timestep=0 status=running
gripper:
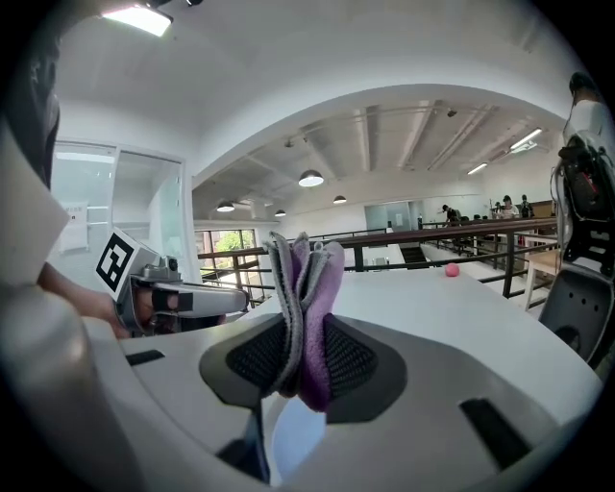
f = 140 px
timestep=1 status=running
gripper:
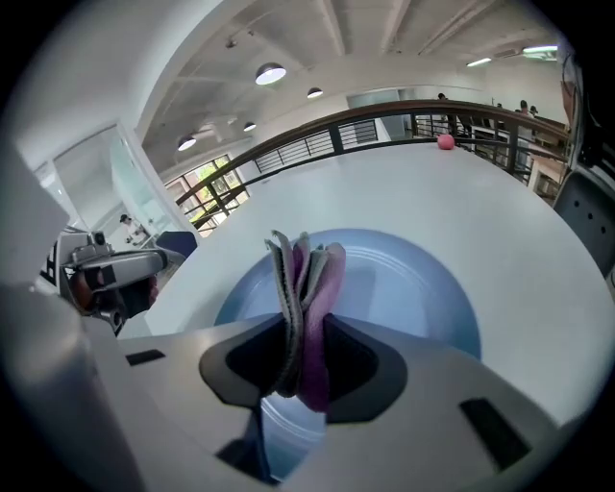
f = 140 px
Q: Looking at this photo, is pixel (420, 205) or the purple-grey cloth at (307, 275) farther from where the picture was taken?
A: pixel (420, 205)
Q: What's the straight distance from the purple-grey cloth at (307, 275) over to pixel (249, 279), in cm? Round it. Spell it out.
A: twelve centimetres
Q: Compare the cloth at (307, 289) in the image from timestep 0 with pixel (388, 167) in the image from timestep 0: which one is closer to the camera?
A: the cloth at (307, 289) in the image from timestep 0
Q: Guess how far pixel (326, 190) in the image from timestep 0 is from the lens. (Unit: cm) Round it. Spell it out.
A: six hundred thirty-seven centimetres
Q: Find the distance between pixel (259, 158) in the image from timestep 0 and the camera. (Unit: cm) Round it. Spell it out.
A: three hundred eighty-six centimetres
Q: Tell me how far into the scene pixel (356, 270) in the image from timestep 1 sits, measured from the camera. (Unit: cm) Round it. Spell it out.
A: seventeen centimetres
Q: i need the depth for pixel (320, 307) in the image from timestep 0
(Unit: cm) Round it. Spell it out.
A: ten centimetres
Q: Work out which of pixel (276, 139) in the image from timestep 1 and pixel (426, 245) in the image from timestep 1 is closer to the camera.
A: pixel (426, 245) in the image from timestep 1
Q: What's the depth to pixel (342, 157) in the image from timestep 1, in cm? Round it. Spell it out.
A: sixty-nine centimetres
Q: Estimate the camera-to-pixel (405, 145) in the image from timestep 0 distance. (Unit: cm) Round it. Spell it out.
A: three hundred eighty-one centimetres
